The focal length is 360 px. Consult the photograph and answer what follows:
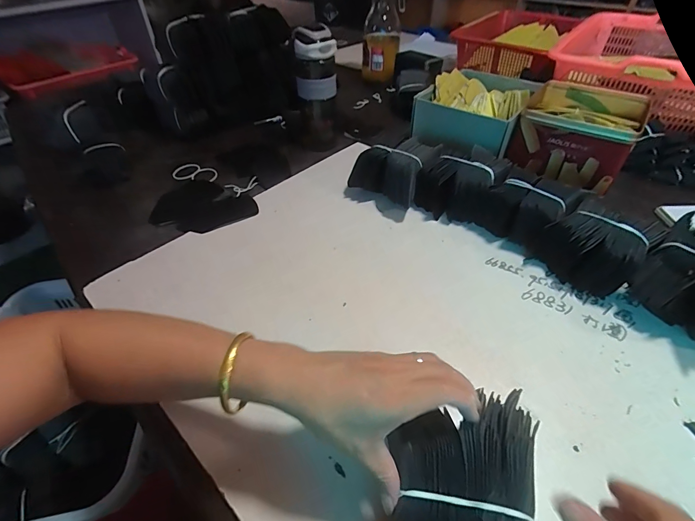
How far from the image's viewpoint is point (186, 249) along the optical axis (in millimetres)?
563

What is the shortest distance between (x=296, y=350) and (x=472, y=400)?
0.142 meters

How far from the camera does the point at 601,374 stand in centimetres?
39.4

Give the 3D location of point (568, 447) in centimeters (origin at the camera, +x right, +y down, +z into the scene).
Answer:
(21.1, 17.9, 34.4)

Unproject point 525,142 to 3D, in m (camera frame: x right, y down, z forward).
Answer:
(0.325, -0.215, 0.656)

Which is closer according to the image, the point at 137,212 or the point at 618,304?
the point at 618,304

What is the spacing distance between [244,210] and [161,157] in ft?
0.894

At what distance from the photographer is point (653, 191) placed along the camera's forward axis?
2.162ft

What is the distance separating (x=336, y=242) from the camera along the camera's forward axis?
55.7 centimetres

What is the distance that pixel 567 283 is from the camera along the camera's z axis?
1.592 feet

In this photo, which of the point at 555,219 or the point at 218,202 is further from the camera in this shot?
the point at 218,202

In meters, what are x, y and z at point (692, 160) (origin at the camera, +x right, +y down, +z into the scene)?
(0.640, -0.186, 0.669)

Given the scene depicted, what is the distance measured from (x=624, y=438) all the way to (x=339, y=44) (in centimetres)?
143.6

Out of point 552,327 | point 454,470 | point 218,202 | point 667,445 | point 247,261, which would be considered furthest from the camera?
point 218,202

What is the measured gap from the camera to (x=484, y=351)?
0.419 m

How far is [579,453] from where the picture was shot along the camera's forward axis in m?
0.339

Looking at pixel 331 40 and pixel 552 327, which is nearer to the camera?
pixel 552 327

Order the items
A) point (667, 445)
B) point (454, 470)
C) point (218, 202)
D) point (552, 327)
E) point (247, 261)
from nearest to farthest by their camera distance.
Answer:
point (454, 470), point (667, 445), point (552, 327), point (247, 261), point (218, 202)

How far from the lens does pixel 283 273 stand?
52.7 centimetres

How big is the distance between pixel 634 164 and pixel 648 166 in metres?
0.025

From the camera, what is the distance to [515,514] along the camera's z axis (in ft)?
0.809

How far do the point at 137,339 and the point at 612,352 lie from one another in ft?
1.600

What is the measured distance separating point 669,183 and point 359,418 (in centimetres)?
77.2
